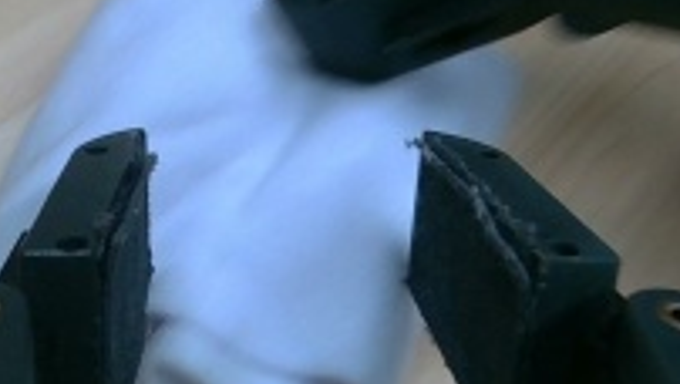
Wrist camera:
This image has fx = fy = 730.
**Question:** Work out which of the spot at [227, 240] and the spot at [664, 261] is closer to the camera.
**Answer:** spot at [227, 240]

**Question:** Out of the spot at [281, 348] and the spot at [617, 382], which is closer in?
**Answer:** spot at [617, 382]

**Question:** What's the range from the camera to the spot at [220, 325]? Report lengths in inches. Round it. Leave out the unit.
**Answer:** 4

